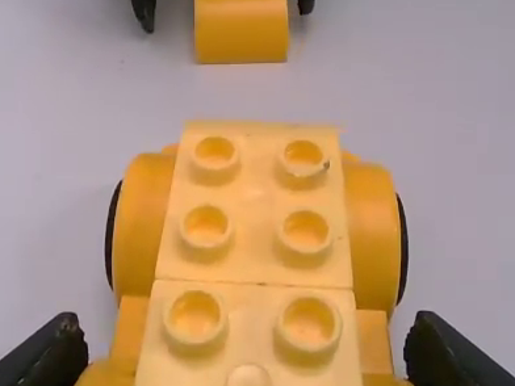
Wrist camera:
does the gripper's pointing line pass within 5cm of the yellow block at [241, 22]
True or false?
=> true
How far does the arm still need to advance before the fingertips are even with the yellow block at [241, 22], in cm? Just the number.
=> 10.7
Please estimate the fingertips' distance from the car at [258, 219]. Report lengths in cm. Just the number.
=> 2.5
